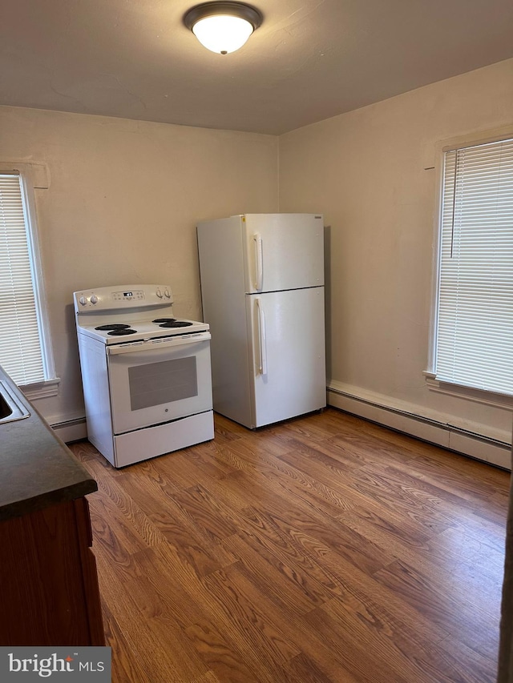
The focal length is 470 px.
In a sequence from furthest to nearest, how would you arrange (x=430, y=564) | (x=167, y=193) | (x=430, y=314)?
(x=167, y=193) > (x=430, y=314) > (x=430, y=564)

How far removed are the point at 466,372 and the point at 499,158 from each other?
47.2 inches

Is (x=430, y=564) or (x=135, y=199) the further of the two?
(x=135, y=199)

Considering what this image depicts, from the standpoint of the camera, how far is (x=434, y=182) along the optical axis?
9.27 feet

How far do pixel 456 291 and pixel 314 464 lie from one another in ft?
4.42

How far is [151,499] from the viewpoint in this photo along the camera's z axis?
2.54 m

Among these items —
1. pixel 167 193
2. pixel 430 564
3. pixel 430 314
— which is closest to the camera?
pixel 430 564

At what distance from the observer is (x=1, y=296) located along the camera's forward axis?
2.96m

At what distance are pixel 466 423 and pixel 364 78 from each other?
2.09 metres

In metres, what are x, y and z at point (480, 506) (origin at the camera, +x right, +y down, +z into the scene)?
(1.13, 0.83, 2.37)

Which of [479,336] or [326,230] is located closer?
[479,336]

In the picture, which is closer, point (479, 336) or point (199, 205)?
point (479, 336)

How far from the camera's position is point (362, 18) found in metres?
1.90

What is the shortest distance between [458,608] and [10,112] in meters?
3.44

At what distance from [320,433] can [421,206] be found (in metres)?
1.66

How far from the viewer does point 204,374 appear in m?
3.16

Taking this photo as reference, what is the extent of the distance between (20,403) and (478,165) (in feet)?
8.32

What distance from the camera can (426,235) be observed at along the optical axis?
115 inches

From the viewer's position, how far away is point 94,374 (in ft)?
9.73

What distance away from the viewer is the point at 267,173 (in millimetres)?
4004

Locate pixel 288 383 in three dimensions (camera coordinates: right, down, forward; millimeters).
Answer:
(239, 307, 3463)

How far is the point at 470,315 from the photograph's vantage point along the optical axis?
275 cm

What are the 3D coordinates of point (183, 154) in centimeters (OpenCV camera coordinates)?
(-55, -141, 354)
